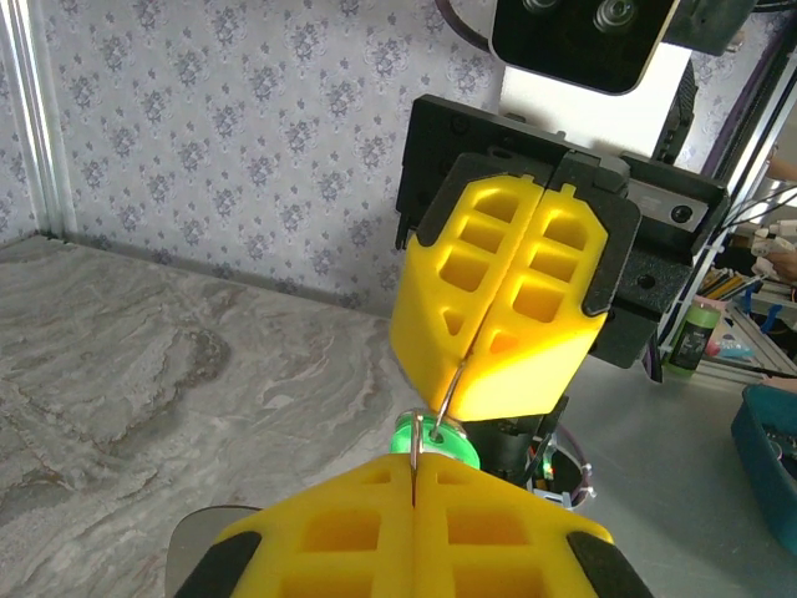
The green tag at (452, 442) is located 1.8 cm from the end effector's fingertips.
